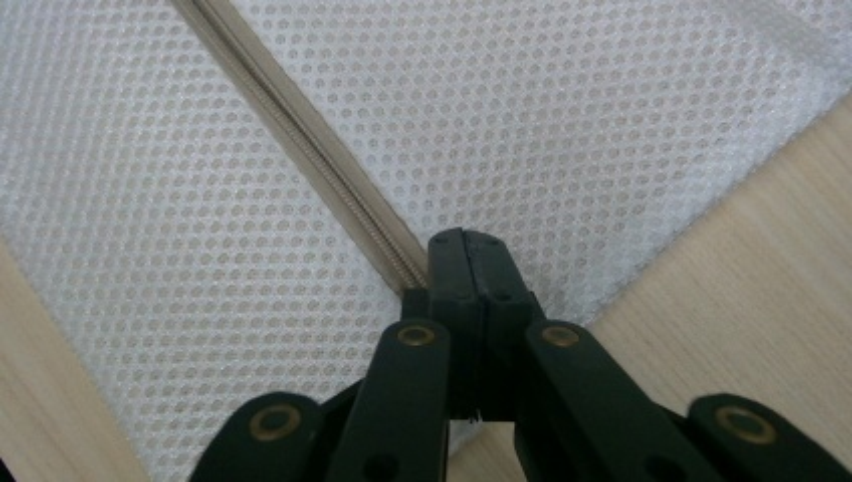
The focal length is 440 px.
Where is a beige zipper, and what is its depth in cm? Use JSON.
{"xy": [312, 145], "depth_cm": 12.2}
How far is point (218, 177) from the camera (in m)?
0.122
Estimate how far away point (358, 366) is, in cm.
9.6
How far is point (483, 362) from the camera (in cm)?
7.4
